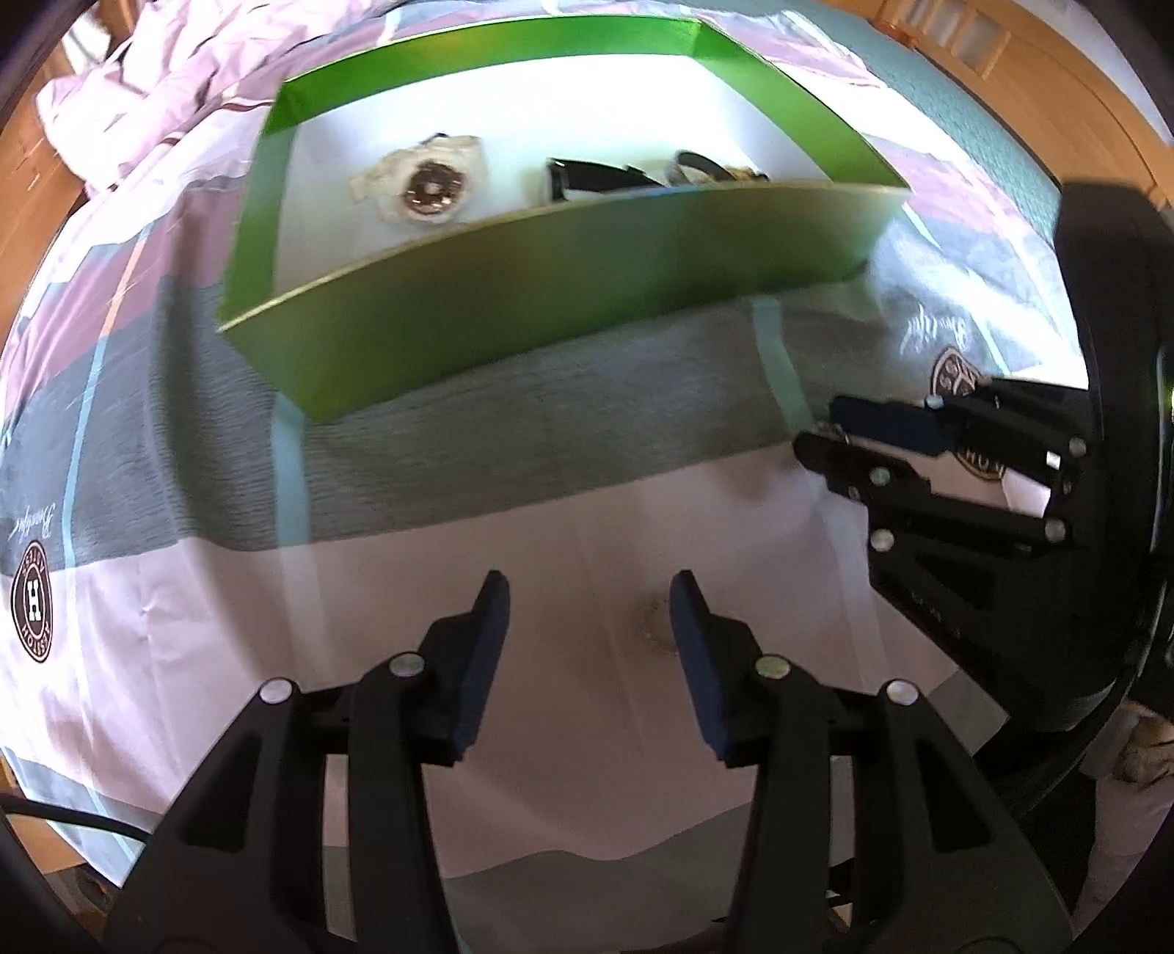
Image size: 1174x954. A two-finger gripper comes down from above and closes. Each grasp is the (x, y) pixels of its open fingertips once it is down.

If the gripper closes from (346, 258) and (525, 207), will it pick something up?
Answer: No

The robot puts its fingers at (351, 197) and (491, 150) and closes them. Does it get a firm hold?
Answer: Yes

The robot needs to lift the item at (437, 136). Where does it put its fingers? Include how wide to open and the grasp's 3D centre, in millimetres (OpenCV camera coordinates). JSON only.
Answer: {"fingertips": [[346, 209], [505, 164]], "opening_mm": 87, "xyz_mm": [-84, -147, 189]}

